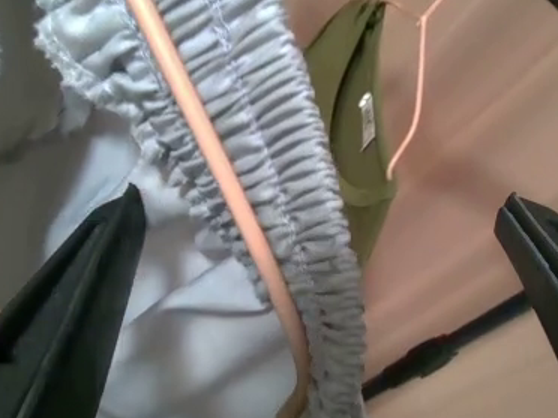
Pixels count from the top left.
[request] Figure out whether pixel [512, 159] or pixel [404, 213] is nearer the camera.
[reply] That would be pixel [512, 159].
[request] Next, the distance between pixel [501, 123] and pixel [389, 351].
[reply] Estimated: 511 millimeters.
[request] Find the real distance, not the image one, between pixel [404, 213] and pixel [462, 17].
[reply] 303 millimeters or so.
[request] Find the distance between pixel [473, 17] and pixel [542, 116].
[reply] Approximately 151 millimeters.
[request] Quick one: depth of pixel [501, 123]?
[reply] Its depth is about 636 millimeters.
